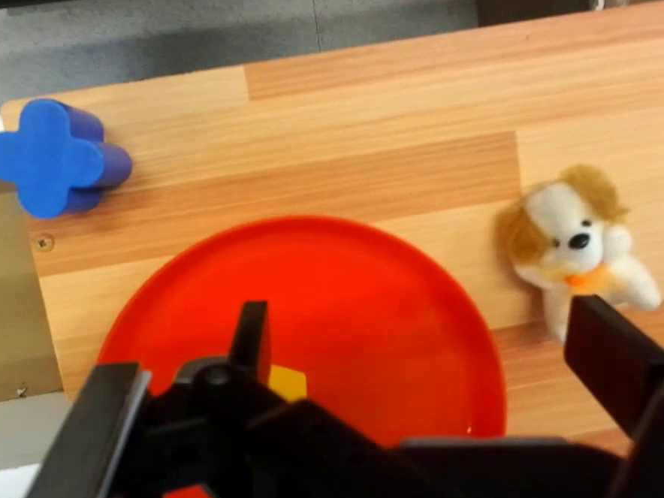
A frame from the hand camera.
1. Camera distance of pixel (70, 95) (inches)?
9.3
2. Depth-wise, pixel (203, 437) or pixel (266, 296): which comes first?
pixel (203, 437)
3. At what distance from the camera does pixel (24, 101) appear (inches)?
9.3
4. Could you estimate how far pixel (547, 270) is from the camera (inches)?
9.1
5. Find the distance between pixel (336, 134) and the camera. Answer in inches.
9.7
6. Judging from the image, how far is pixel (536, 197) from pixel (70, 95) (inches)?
8.0
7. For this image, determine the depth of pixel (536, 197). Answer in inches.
9.3
